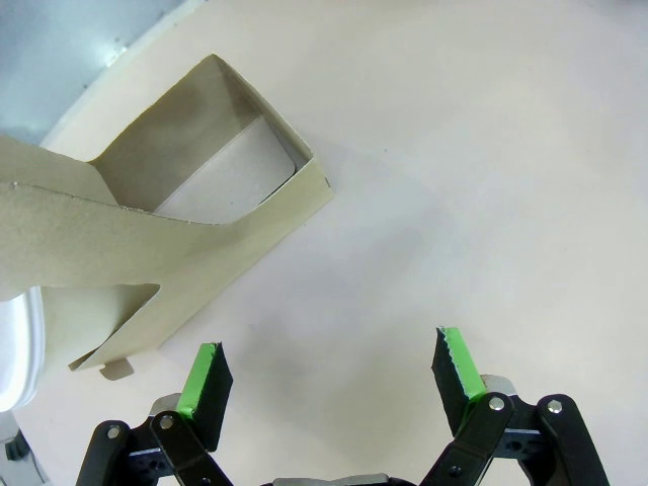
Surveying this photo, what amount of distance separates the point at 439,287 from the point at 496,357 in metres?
0.064

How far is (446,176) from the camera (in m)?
0.237

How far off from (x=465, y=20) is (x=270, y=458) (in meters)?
0.373

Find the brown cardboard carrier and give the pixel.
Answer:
[162,227]

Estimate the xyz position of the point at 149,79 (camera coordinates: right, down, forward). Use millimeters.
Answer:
(-157, -152, 280)

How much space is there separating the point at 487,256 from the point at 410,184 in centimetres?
7.1

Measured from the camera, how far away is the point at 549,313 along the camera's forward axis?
0.219m

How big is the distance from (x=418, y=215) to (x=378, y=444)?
16.1 centimetres

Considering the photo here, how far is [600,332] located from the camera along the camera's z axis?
21.0cm

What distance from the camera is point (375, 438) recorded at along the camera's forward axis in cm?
23.0

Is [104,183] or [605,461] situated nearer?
[104,183]

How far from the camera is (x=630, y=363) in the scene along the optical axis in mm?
203

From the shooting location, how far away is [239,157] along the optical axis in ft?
0.852

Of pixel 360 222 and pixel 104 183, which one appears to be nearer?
pixel 104 183

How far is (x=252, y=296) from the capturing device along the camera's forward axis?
25.0 centimetres

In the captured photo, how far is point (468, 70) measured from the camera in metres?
0.240

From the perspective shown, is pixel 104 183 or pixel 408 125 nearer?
pixel 104 183

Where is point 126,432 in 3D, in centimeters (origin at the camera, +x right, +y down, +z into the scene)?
(-5.7, 5.3, 8.5)
